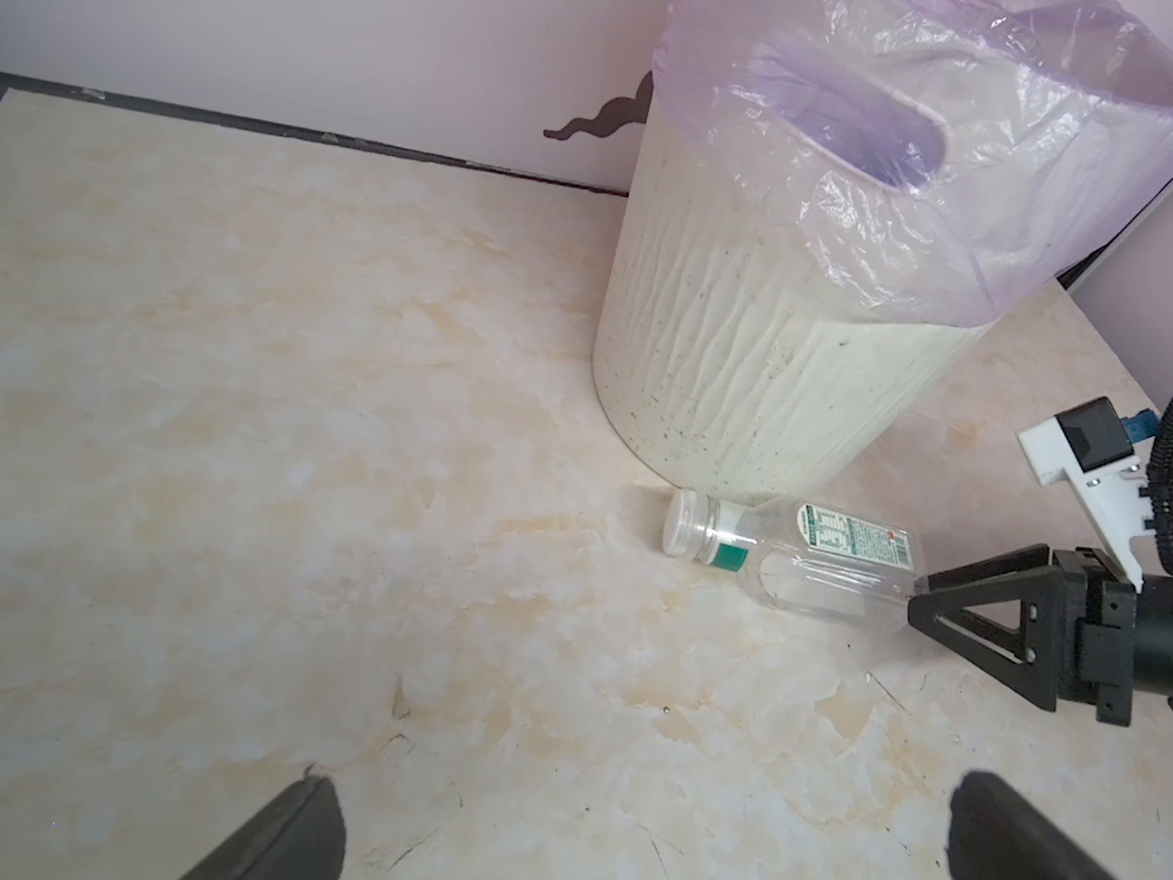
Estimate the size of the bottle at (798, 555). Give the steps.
True span ≈ 15.9 cm
Endpoints: (665, 522), (914, 585)
Apparent span = √((914 − 665)² + (585 − 522)²) = 257 px
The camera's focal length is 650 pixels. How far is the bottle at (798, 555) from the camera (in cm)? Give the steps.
Distance = focal length × true span ÷ apparent span = 650 × 15.9 ÷ 257 = 40.2 cm
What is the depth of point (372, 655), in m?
0.336
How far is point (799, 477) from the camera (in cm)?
43.7
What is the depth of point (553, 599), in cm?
38.5
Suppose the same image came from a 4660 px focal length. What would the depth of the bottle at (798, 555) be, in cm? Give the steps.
Distance = focal length × true span ÷ apparent span = 4660 × 15.9 ÷ 257 = 288.3 cm
